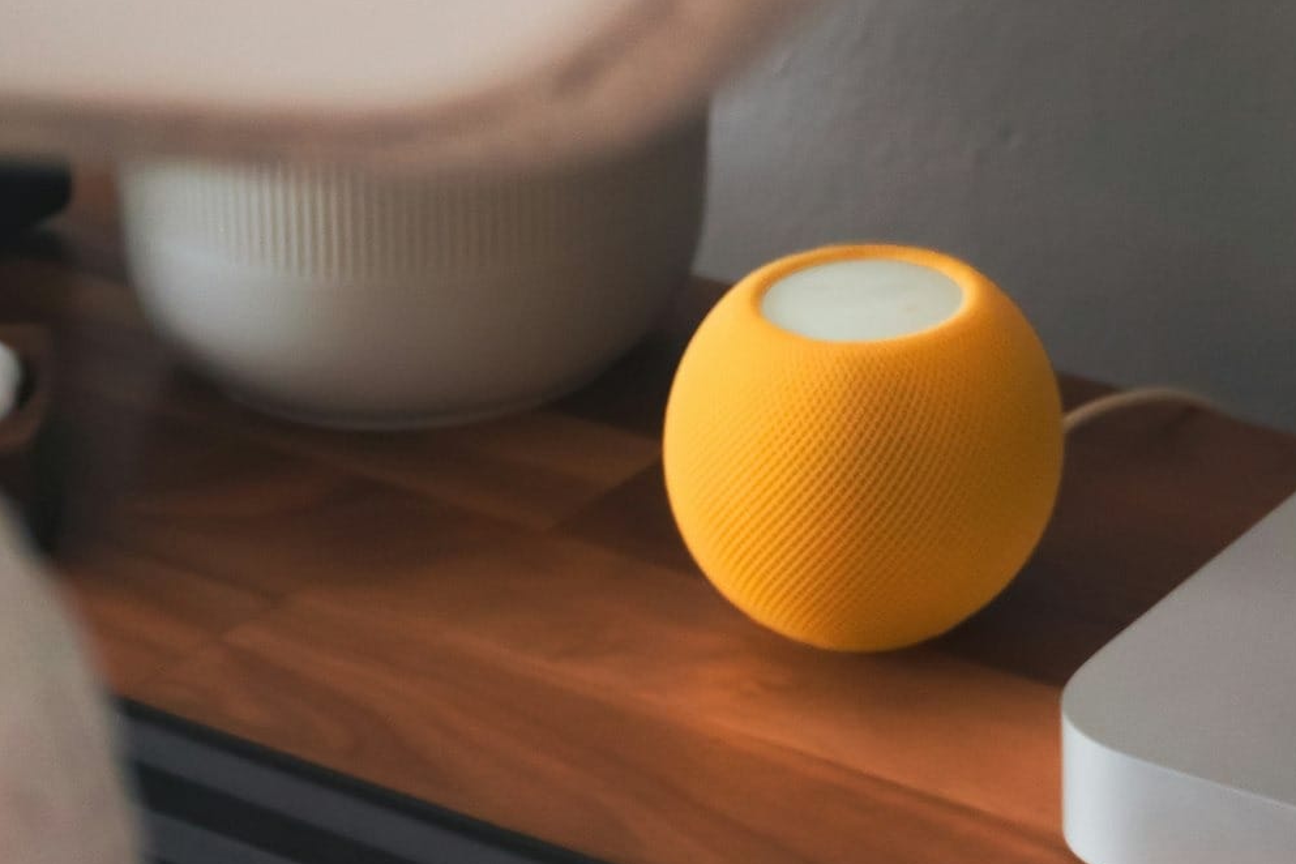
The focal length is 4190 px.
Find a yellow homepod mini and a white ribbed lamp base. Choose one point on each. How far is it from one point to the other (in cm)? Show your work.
Yellow homepod mini: at (860, 447), depth ≈ 99.5 cm
White ribbed lamp base: at (411, 279), depth ≈ 109.3 cm
Offset across the image ≈ 12.9 cm
Depth offset = 109.3 - 99.5 = 9.8 cm
Total distance = √(offset across the image² + depth offset²) = √(12.9² + 9.8²) = 16.2 cm
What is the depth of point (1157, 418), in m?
1.151
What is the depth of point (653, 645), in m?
1.023
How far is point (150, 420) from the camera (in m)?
1.128
